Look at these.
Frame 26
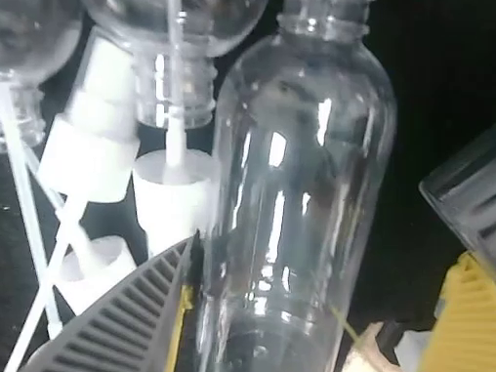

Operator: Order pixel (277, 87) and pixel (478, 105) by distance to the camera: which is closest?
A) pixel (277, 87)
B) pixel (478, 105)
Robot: A
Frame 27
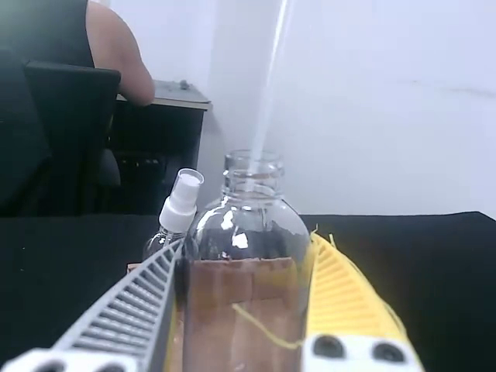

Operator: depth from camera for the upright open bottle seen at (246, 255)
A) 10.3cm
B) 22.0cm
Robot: A
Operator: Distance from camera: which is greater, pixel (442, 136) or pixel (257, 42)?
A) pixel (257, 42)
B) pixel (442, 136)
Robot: A
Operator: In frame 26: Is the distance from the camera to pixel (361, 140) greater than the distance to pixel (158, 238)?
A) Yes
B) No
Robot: B
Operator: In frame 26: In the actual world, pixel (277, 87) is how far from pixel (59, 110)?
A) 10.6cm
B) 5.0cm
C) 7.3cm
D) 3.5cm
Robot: C
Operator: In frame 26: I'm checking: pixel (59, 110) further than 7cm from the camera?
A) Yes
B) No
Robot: A
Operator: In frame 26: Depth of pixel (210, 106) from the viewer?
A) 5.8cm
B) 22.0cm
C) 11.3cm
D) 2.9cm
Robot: C
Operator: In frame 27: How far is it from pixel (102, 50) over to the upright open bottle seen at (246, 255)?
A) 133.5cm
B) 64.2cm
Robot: B
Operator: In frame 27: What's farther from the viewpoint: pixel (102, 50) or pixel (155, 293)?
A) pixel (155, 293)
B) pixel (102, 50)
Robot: B
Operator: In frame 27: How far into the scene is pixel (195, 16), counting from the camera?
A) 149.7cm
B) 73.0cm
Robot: A
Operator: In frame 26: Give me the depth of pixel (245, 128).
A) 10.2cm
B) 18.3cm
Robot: A
